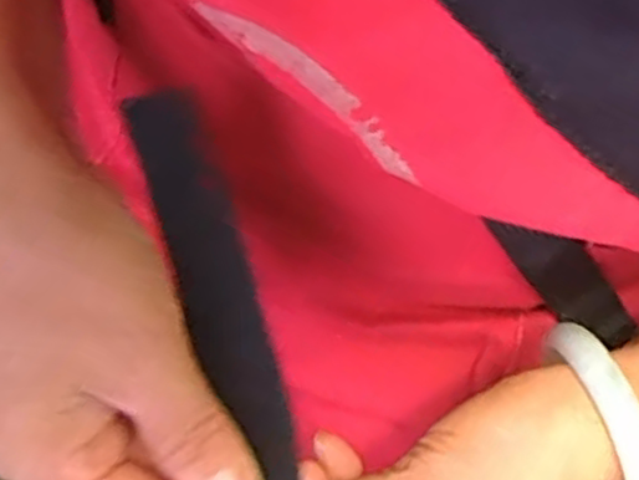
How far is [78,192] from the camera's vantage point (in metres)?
0.24

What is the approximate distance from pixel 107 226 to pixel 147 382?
0.04 meters

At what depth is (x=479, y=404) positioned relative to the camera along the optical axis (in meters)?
0.26

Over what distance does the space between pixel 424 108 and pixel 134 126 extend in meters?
0.09

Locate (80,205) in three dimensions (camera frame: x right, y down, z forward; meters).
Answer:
(-0.065, -0.009, 0.242)

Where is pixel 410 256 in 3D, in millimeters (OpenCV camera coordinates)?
(36, 7, 325)

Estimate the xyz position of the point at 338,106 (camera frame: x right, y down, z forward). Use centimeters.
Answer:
(0.5, -3.4, 21.7)

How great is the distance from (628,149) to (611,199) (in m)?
0.02

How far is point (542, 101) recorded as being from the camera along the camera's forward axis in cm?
20.4

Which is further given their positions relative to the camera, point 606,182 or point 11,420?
point 11,420

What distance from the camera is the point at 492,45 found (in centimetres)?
20.4

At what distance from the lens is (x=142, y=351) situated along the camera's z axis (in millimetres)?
238

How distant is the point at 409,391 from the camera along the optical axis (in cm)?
35.7

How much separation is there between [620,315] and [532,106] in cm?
15.5

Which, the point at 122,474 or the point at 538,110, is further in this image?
the point at 122,474

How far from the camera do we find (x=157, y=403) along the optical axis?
0.24 m

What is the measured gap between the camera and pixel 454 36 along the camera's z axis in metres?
0.20

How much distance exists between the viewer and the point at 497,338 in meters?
0.34

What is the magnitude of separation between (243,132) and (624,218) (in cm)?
13.9

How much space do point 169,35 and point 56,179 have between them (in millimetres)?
80
